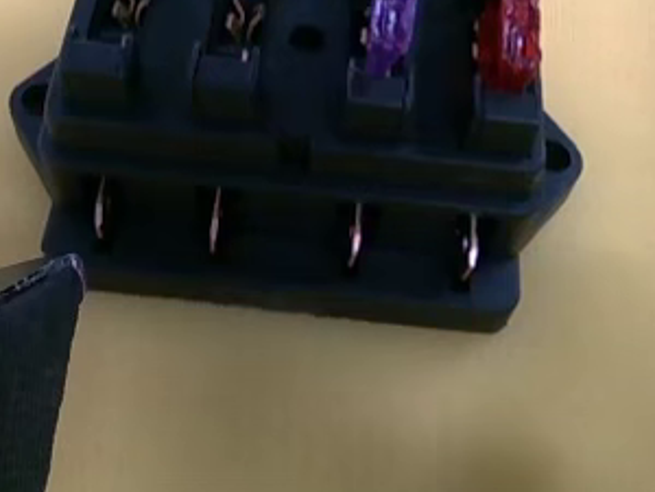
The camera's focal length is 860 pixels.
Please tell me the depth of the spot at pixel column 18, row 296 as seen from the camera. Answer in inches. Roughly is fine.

3 in.

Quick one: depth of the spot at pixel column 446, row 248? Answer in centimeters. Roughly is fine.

12 cm.

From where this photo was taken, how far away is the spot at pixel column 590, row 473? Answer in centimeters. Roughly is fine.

11 cm.

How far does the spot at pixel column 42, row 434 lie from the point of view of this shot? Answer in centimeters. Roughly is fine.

9 cm.

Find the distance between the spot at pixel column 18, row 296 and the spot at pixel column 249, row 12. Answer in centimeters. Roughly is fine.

5 cm.

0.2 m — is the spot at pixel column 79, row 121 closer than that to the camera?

Yep.

